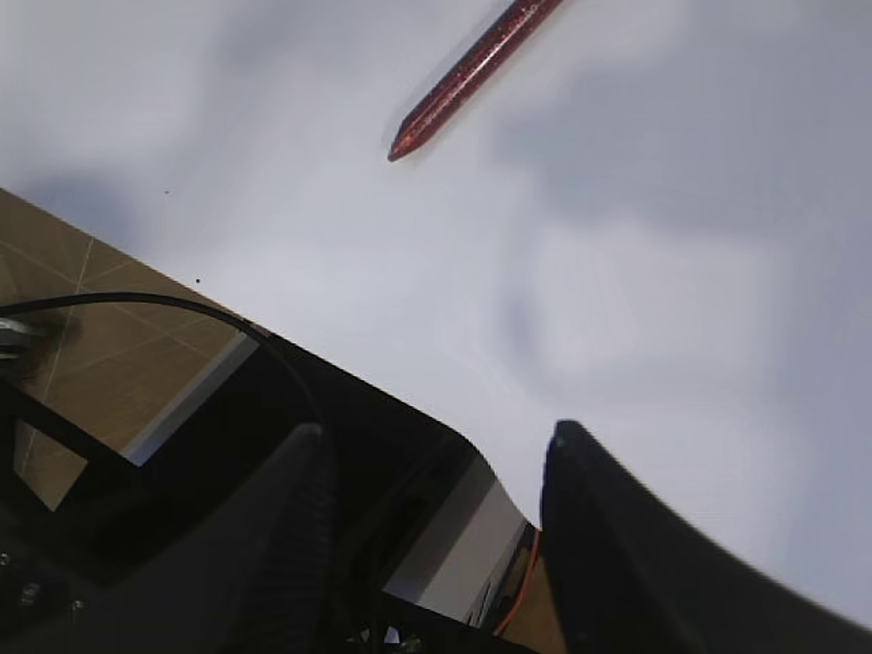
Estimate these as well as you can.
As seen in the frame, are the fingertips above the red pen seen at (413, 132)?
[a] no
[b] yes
a
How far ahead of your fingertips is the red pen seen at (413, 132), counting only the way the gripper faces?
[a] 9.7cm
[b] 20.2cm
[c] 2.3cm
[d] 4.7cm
b
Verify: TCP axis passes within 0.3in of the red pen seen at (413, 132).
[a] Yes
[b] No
b
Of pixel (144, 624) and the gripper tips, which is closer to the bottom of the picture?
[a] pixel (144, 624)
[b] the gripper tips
a
